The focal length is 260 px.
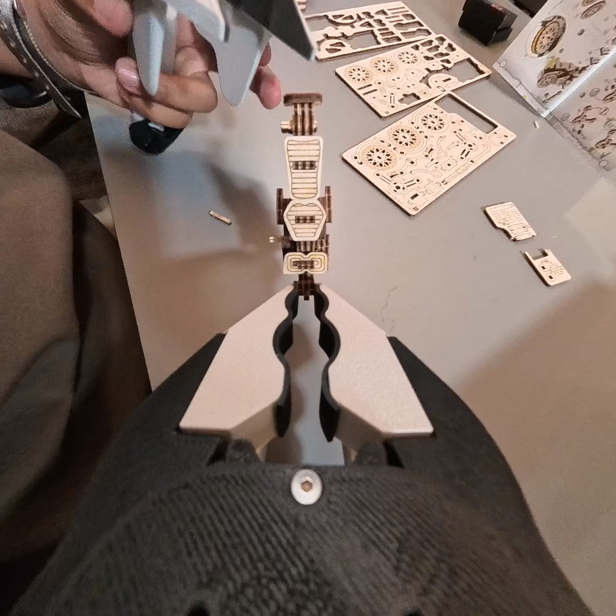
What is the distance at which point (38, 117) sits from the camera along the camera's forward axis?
3.693 feet

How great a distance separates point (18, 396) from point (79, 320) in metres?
0.056

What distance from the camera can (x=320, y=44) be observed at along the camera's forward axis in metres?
0.308

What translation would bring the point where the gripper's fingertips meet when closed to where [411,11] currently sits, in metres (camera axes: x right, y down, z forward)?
(0.138, -0.383, 0.194)

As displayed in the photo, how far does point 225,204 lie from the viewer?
21.9cm

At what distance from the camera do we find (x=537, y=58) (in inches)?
10.59

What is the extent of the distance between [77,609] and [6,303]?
0.177 metres

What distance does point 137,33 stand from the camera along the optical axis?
0.412 ft

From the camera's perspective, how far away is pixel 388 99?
27.7 centimetres

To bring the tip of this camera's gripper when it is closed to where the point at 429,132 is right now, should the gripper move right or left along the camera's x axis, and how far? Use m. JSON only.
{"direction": "right", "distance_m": 0.123}

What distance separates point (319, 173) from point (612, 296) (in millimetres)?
258

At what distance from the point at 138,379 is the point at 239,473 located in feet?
0.515

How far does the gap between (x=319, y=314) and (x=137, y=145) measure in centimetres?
21.2

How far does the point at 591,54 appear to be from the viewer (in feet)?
0.796

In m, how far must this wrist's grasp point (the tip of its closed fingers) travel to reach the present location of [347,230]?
0.087

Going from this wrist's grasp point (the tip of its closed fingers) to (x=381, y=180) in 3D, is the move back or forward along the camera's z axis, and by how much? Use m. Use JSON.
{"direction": "forward", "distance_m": 0.082}

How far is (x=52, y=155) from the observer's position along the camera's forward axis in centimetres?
106.2

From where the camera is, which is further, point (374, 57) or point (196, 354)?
point (374, 57)

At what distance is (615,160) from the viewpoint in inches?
9.63

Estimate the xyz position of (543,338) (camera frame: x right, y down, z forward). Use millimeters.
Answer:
(171, 22, 188)

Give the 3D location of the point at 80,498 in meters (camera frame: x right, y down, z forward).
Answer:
(-0.133, 0.111, 0.151)

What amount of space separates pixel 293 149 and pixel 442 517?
0.391ft

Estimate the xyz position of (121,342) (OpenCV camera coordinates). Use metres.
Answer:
(-0.128, 0.024, 0.177)

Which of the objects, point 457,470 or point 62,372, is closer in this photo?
point 457,470

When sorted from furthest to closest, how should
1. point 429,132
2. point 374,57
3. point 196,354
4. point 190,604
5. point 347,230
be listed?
1. point 374,57
2. point 429,132
3. point 347,230
4. point 196,354
5. point 190,604

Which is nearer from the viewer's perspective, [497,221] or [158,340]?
[158,340]

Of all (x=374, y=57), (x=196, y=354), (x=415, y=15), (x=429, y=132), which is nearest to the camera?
(x=196, y=354)
